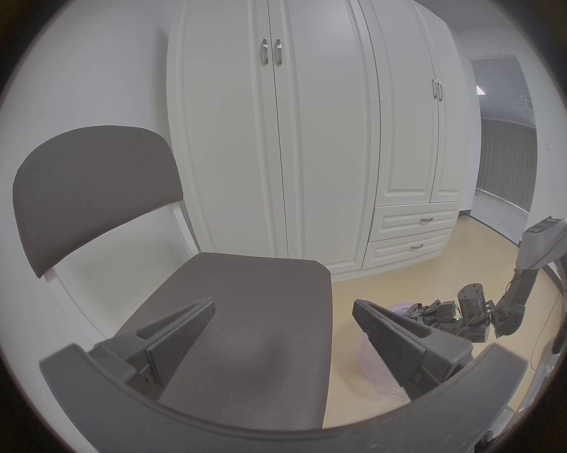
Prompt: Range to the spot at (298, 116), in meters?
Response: 0.449

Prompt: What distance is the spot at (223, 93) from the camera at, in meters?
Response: 0.389

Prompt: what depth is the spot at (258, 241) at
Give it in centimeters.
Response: 65.2

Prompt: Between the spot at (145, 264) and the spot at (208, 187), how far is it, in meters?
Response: 0.443

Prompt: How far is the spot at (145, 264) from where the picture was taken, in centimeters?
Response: 51.3

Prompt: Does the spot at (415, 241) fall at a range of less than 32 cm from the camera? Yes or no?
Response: No.

